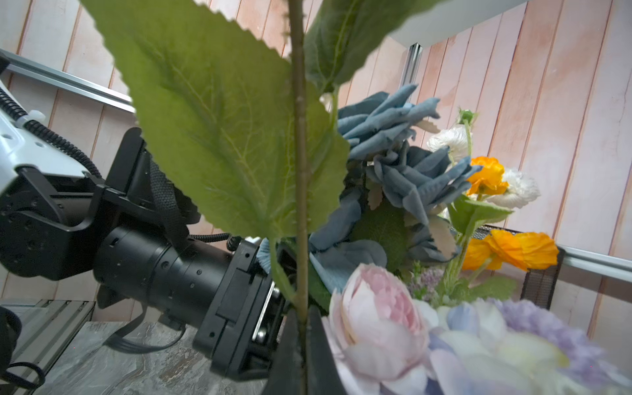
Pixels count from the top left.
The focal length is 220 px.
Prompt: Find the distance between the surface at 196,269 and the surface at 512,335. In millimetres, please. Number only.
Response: 179

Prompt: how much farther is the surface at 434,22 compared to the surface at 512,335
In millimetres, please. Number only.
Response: 592

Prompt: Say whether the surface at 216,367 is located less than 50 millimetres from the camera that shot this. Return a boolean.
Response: False

